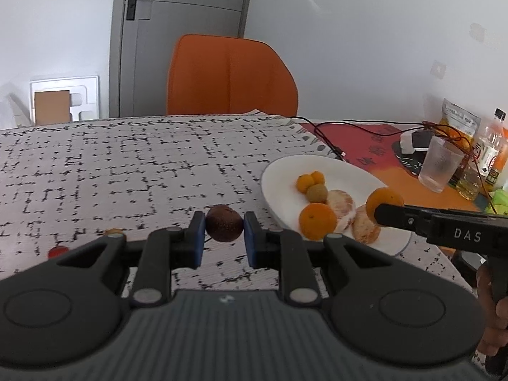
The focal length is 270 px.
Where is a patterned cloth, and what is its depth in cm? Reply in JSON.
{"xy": [28, 190], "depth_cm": 26.7}
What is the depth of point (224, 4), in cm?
157.0
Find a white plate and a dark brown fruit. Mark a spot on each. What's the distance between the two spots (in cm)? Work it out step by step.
White plate: pixel (285, 202), depth ≈ 32.5 cm
Dark brown fruit: pixel (223, 223), depth ≈ 13.8 cm
Offset across the image ≈ 7.9 cm
Depth offset = 32.5 - 13.8 = 18.7 cm
Straight-line distance = √(offset across the image² + depth offset²) = √(7.9² + 18.7²) = 20.3 cm
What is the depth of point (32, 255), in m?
0.195
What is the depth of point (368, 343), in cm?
3.9
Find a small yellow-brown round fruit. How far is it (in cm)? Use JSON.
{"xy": [381, 195], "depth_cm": 20.8}
